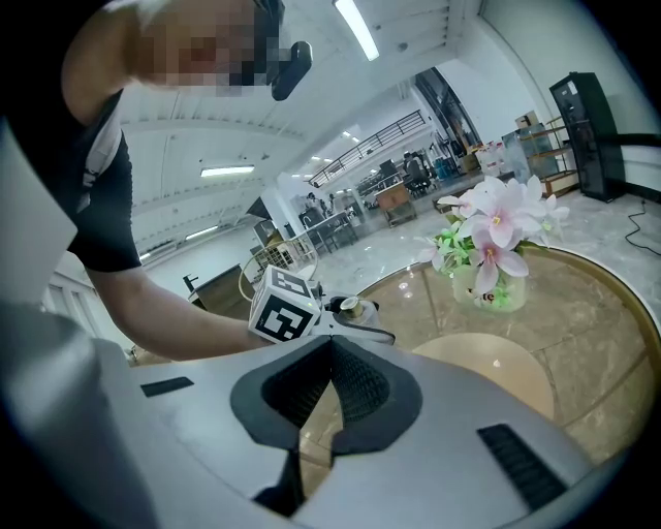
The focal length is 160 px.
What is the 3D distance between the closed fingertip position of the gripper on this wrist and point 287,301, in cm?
6.9

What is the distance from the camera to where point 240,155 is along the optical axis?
2.72 metres

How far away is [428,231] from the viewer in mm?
1870

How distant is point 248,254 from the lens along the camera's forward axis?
17.514 ft

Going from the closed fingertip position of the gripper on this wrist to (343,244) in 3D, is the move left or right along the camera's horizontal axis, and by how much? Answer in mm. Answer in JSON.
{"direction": "right", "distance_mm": 337}

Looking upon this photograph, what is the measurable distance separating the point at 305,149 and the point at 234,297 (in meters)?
3.93

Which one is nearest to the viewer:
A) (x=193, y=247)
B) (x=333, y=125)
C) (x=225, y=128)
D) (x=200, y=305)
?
(x=200, y=305)

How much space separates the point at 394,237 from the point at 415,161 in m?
2.16

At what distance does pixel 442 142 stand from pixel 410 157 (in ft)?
4.53

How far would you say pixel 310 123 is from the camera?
281.9 cm

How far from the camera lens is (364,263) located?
2.05 m

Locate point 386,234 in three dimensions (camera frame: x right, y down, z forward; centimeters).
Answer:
(107.8, -48.1, 288.7)

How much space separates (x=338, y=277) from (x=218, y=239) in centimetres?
513.2

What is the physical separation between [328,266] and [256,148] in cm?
299.9

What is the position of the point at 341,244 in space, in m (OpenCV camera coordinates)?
(0.281, -0.392, 4.142)

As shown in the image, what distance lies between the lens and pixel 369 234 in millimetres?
3703

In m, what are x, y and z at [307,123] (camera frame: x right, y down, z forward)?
(-0.521, -2.998, 2.790)

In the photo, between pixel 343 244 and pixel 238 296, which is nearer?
pixel 238 296

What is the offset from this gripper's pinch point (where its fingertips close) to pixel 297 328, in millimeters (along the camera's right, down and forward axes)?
(-30, 26, 61)

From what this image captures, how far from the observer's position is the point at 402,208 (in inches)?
117.20

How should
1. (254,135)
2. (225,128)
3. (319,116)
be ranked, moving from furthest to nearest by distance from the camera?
(319,116), (254,135), (225,128)

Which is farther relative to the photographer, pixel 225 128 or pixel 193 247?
pixel 193 247

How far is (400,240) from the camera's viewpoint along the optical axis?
2.14m

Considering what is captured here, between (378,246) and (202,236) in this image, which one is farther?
(202,236)

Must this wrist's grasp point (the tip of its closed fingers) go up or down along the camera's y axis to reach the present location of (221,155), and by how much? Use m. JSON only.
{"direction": "up", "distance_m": 2.093}

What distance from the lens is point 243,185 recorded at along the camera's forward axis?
3.81m

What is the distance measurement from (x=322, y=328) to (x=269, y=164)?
4.81m
